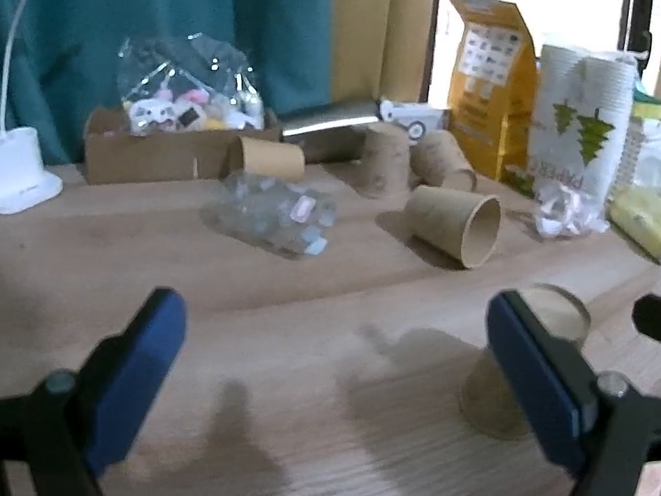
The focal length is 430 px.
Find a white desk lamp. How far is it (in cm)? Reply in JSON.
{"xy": [16, 180], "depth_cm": 42.2}
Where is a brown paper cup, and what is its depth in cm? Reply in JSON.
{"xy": [458, 224], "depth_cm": 38.1}
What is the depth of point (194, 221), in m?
0.445
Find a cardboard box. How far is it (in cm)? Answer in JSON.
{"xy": [493, 91], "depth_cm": 58.0}
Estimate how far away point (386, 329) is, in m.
0.319
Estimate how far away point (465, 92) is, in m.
0.638
